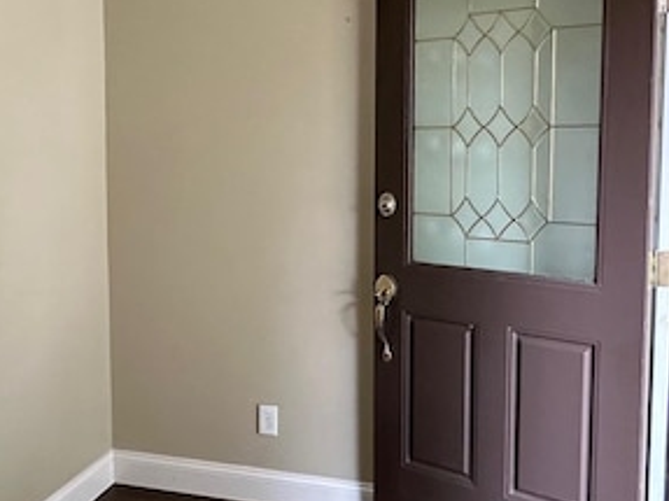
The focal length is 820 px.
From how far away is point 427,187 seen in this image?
2865mm

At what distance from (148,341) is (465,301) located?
1297 millimetres

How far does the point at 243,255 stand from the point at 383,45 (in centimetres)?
94

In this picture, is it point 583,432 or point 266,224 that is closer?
point 583,432

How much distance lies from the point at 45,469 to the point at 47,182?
1030 mm

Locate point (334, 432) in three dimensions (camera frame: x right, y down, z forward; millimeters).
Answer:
(-9, 681, 3163)

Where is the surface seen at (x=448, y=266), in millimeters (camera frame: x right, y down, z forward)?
(376, 50, 2835)

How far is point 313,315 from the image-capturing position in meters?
3.12

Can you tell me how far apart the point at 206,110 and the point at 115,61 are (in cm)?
43

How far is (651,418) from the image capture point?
253 centimetres

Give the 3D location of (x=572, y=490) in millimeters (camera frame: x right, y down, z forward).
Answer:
(717, 730, 2660)

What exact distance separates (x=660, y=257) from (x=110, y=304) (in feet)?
6.66

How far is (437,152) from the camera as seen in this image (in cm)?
283

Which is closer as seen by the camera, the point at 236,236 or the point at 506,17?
the point at 506,17

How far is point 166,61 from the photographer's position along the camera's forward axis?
310cm

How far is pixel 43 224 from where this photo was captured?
281cm

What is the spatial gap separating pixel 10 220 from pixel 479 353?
5.26 feet

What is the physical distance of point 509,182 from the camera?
107 inches

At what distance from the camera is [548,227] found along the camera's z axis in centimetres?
266

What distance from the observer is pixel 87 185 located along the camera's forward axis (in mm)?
3099
